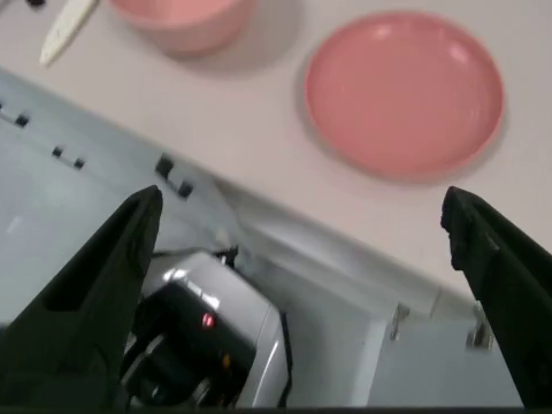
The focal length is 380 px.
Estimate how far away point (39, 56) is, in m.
0.402
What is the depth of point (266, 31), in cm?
38.4
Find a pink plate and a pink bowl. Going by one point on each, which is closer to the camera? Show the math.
Pink plate: at (404, 86), depth ≈ 34.7 cm
Pink bowl: at (192, 27), depth ≈ 30.6 cm
Depths: 30.6 < 34.7
Closer: pink bowl
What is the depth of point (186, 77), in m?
0.374
